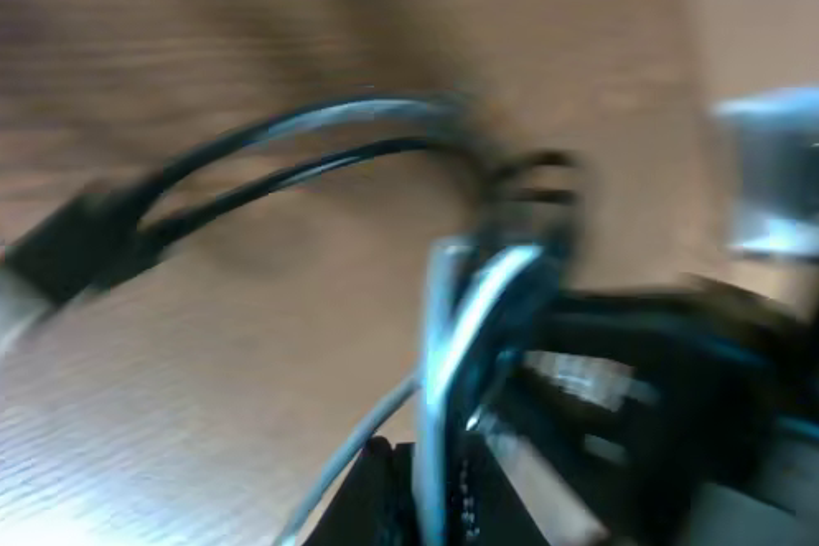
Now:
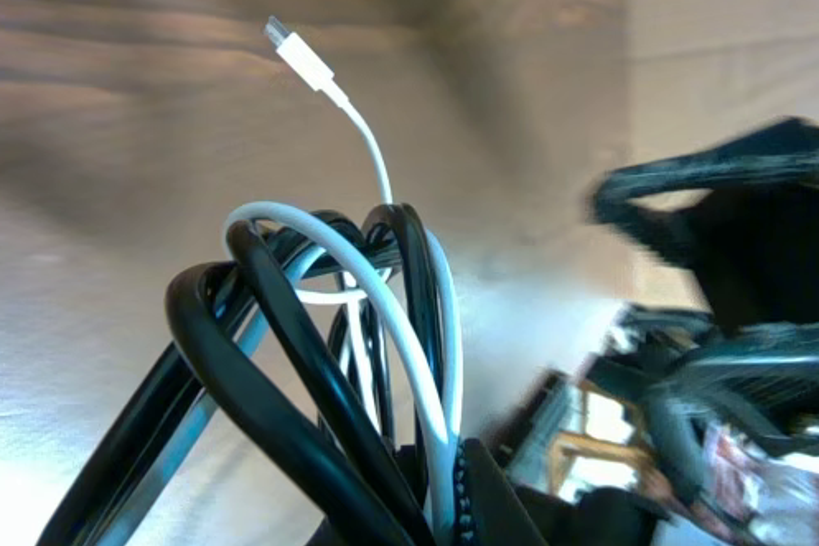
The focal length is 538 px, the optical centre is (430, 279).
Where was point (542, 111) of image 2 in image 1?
[598, 199]
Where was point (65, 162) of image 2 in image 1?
[38, 315]
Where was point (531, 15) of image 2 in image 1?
[573, 105]
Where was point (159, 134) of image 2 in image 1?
[138, 277]
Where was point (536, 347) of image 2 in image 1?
hidden
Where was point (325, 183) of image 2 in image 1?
[327, 305]
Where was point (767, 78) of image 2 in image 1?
out of view
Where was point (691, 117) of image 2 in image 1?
hidden
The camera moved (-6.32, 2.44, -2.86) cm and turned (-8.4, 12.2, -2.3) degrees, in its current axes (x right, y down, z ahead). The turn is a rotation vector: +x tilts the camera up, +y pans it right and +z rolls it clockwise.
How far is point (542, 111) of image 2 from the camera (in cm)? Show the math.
Same point in image 1: (598, 199)
Lens distortion: small
Corrected for the turn = (598, 199) rotated by (8.4, -12.2, 2.3) degrees = (486, 126)
Disparity in x = 486 - 542 = -56 px
Pixels from centre = 486 - 430 = 56 px
Depth = (focal length * move right - pixels from centre * move ahead) / disparity = (538 * (-6.32) - 56 * (-2.86)) / (-56) = (-3400.16 - (-160.16)) / (-56) = -3240 / (-56) = 57.9 cm
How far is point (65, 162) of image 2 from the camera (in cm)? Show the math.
Same point in image 1: (38, 315)
Lens distortion: small
Corrected for the turn = (38, 315) rotated by (8.4, -12.2, 2.3) degrees = (-175, 213)
Disparity in x = -175 - 65 = -240 px
Pixels from centre = -175 - 430 = -605 px
Depth = (focal length * move right - pixels from centre * move ahead) / disparity = (538 * (-6.32) - (-605) * (-2.86)) / (-240) = (-3400.16 - 1730.3) / (-240) = -5130.46 / (-240) = 21.4 cm
